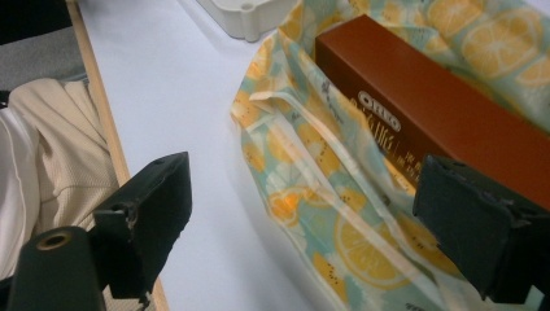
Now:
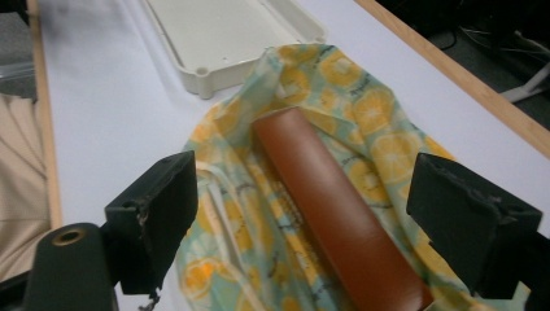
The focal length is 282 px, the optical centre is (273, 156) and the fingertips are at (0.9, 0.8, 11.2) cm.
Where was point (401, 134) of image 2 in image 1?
[506, 14]
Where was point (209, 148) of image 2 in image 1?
[270, 78]
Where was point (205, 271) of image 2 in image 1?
[289, 203]
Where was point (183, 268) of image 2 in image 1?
[266, 198]
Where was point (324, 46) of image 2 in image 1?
out of view
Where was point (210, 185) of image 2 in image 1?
[276, 119]
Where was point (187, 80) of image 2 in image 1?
[232, 23]
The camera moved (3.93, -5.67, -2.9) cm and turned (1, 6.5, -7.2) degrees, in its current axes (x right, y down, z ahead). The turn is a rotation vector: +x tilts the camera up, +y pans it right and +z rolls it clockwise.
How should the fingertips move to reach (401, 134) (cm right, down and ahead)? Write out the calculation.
In image 1: (506, 14)
Lens distortion: small
Without the rotation = (506, 14) rotated by (-1, -6.5, 7.2) degrees = (469, 57)
Parallax in y = 57 - 134 = -77 px
Pixels from centre = 57 - 156 = -99 px
Depth = (focal length * move down - pixels from centre * move ahead) / parallax = (282 * (-5.67) - (-99) * (-2.9)) / (-77) = (-1598.94 - 287.1) / (-77) = -1886.04 / (-77) = 24.5 cm
Right of the camera = (x - centre x) * depth / focal length = (401 - 273) * 24.5 / 282 = 11.1 cm
Down from the camera = (y - centre y) * depth / focal length = (134 - 156) * 24.5 / 282 = -1.9 cm
Offset = (right, down, depth) - fingertips = (11.1, -1.9, 24.5) - (0.9, 0.8, 11.2) = (10.2, -2.7, 13.3) cm
Would the fingertips close on that exact spot? no
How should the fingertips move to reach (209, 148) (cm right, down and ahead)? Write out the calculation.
In image 1: (270, 78)
Lens distortion: small
Without the rotation = (270, 78) rotated by (-1, -6.5, 7.2) degrees = (248, 81)
Parallax in y = 81 - 148 = -67 px
Pixels from centre = 81 - 156 = -75 px
Depth = (focal length * move down - pixels from centre * move ahead) / parallax = (282 * (-5.67) - (-75) * (-2.9)) / (-67) = (-1598.94 - 217.5) / (-67) = -1816.44 / (-67) = 27.1 cm
Right of the camera = (x - centre x) * depth / focal length = (209 - 273) * 27.1 / 282 = -6.2 cm
Down from the camera = (y - centre y) * depth / focal length = (148 - 156) * 27.1 / 282 = -0.8 cm
Offset = (right, down, depth) - fingertips = (-6.2, -0.8, 27.1) - (0.9, 0.8, 11.2) = (-7.1, -1.6, 15.9) cm
Would the fingertips close on that exact spot? no
